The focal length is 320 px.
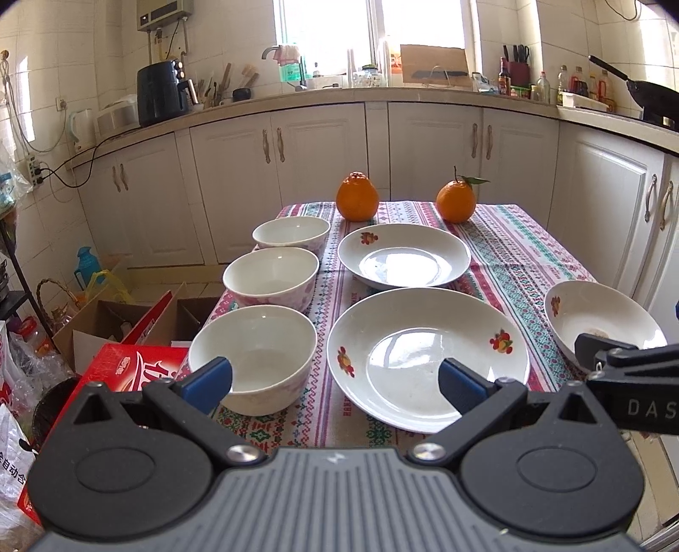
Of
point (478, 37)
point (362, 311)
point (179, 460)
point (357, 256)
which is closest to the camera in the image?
point (179, 460)

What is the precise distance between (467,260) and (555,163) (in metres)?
1.148

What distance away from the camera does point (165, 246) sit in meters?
1.471

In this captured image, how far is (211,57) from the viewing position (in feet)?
4.386

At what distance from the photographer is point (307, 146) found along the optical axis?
1.172 metres

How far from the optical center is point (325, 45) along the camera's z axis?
138.0 cm

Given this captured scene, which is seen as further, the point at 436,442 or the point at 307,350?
the point at 307,350

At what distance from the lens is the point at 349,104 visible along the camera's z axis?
1.066 m

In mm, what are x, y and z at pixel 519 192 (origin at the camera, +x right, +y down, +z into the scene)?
(795, -408, 1168)

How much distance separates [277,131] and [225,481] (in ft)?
4.240

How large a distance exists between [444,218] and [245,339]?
0.461 metres

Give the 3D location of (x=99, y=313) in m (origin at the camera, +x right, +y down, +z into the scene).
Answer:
(-0.799, 0.093, 0.843)

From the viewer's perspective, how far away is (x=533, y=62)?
42.47 inches

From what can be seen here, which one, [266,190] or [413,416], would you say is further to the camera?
[266,190]

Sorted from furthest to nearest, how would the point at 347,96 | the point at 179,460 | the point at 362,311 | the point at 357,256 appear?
1. the point at 347,96
2. the point at 357,256
3. the point at 362,311
4. the point at 179,460

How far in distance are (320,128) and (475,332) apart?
1082 millimetres

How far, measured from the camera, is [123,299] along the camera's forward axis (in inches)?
43.23

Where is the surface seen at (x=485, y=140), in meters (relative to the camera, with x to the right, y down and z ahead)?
(0.599, -0.585, 1.075)

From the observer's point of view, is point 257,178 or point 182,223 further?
point 182,223

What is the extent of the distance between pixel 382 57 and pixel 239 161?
91.6 cm

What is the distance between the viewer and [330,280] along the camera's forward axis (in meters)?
0.426

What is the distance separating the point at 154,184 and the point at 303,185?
740mm

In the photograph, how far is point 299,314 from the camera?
0.280 metres
